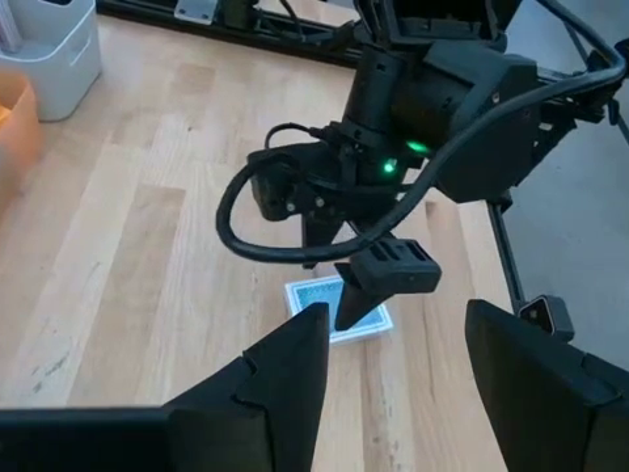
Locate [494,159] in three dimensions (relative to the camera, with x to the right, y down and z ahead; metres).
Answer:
(0.093, -0.040, 0.212)

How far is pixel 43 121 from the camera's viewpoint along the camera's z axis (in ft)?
1.58

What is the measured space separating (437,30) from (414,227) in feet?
0.97

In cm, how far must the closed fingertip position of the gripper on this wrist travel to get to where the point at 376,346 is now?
31.4

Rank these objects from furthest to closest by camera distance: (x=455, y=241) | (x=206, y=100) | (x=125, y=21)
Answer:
(x=125, y=21), (x=206, y=100), (x=455, y=241)

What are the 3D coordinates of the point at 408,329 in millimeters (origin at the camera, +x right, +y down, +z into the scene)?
(96, 95, 423)

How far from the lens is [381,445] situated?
35.7cm

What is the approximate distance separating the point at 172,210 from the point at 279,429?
0.42m

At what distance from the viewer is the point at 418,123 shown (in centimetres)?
22.4

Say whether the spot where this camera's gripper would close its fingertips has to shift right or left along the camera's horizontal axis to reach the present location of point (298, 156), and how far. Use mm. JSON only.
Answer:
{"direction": "left", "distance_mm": 31}

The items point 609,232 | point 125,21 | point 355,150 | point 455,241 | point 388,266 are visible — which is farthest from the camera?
point 609,232

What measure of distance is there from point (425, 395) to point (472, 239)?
21.0 centimetres

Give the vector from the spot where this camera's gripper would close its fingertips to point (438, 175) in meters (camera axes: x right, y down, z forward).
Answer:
(0.037, -0.049, 0.087)

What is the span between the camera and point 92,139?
484 millimetres

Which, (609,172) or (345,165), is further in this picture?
(609,172)

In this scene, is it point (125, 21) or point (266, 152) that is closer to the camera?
point (266, 152)

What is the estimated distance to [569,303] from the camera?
1.55 m

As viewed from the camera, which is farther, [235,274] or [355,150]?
[235,274]

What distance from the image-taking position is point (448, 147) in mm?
194

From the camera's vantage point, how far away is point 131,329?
378 millimetres

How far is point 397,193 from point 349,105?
69mm

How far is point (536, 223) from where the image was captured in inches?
69.56

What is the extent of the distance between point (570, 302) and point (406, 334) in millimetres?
1464

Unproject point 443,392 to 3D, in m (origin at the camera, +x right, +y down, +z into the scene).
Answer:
(0.123, 0.149, 0.393)

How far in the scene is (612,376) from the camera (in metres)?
0.06

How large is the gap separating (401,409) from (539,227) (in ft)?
5.43

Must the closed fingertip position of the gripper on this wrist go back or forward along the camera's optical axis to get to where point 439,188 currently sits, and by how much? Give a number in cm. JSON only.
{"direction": "forward", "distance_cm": 10.4}
